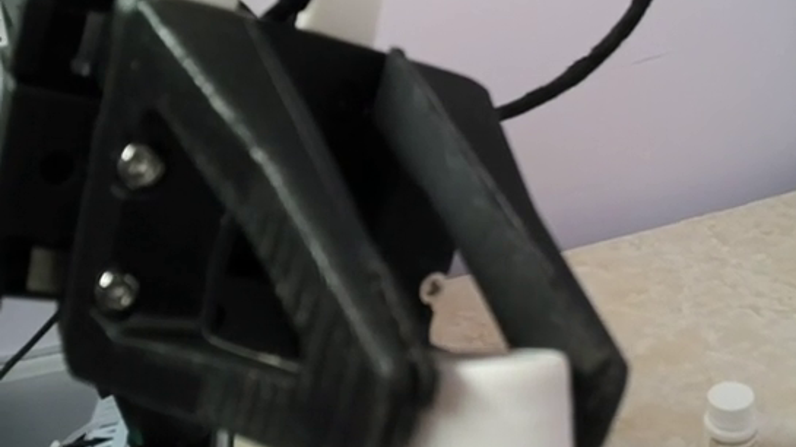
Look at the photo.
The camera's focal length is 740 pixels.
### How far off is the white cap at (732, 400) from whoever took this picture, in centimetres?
Around 42.8 cm.

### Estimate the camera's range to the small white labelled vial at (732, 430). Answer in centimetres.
Around 42.3 cm.

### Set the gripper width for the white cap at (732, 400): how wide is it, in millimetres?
Around 28 mm.

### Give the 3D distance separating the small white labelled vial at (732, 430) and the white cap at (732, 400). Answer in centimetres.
Around 1.8 cm.

